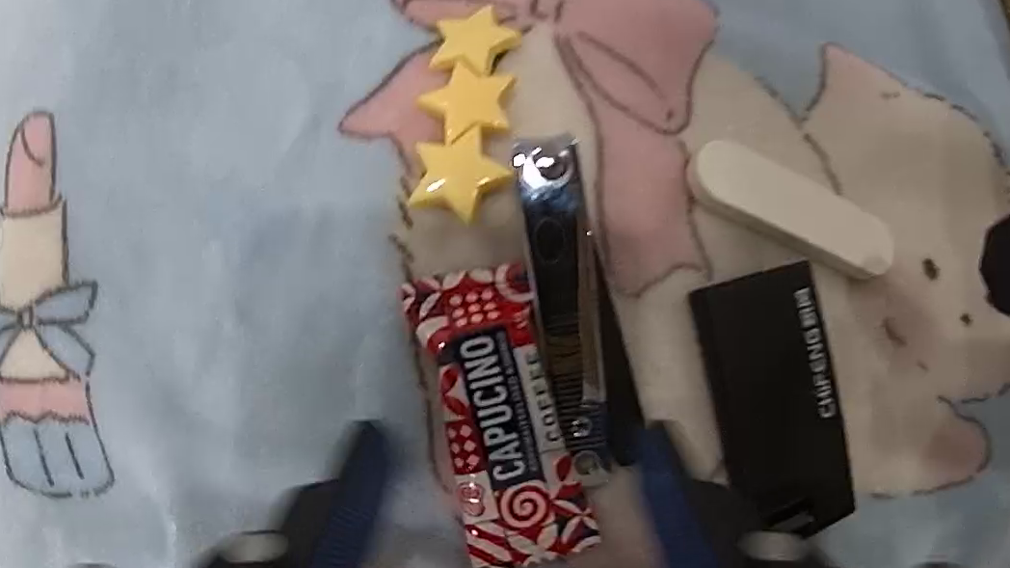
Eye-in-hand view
How wide does the hand have to open to take the red candy packet in meters? Return JSON.
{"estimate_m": 0.021}
How far apart, point to point, are the yellow star hair clip seen at (470, 40) and the red candy packet seen at (524, 506) in meters? Return JSON.
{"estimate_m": 0.098}
